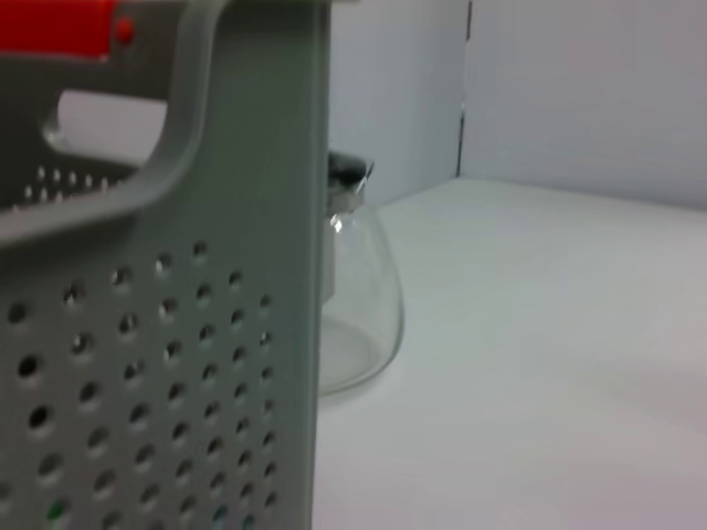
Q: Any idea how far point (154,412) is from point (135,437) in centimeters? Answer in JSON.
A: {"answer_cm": 0.6}
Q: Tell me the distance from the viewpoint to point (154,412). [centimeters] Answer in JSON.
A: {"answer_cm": 14.3}
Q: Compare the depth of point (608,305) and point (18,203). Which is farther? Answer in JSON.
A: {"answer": "point (608,305)"}
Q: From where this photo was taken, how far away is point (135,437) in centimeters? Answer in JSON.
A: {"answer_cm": 14.0}
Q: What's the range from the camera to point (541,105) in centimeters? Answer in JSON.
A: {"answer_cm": 77.8}
